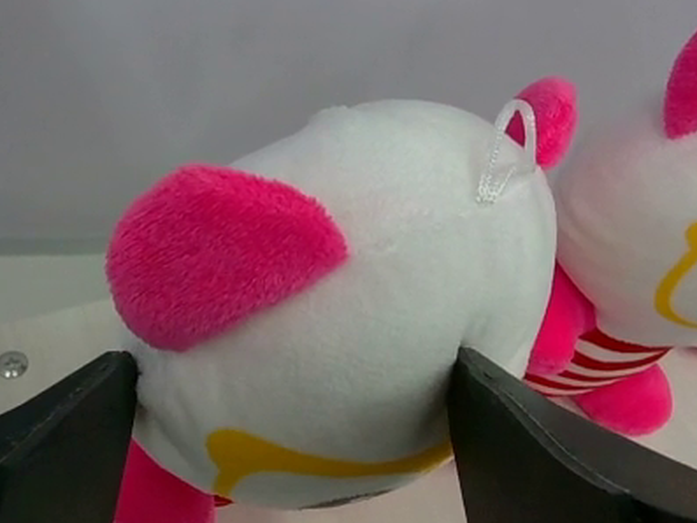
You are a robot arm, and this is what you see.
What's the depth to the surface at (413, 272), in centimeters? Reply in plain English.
That's 12.6 centimetres.

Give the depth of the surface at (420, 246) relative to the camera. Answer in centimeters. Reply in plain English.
Maybe 12.7 centimetres.

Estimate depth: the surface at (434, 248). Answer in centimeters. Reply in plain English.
Somewhere near 12.8 centimetres.

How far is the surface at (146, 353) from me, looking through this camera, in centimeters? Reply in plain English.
Around 13.0 centimetres.

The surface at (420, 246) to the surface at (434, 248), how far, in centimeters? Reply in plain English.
I'd say 0.3 centimetres.

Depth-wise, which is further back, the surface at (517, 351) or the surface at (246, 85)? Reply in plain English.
It would be the surface at (246, 85).

